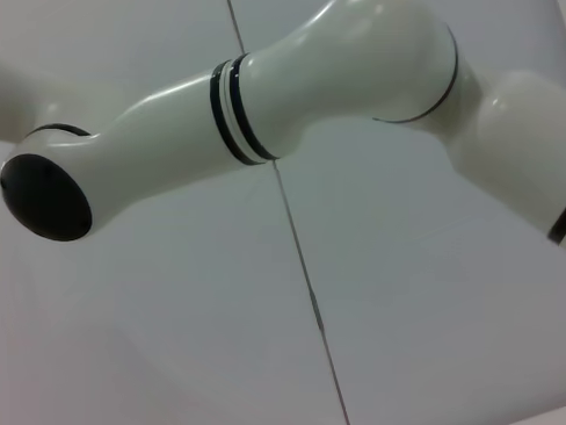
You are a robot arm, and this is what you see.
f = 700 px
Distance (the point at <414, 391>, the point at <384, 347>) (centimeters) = 6
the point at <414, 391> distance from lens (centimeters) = 82
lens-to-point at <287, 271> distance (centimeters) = 82
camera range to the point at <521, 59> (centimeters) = 85
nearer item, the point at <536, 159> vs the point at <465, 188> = point at <536, 159>
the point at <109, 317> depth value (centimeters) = 80
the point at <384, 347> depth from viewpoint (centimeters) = 83
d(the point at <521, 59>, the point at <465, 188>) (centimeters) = 17
